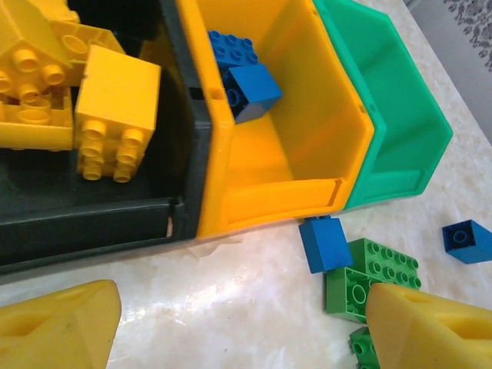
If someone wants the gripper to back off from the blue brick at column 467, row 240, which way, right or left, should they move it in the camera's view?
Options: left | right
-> left
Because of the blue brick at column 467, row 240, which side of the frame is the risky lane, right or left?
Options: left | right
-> right
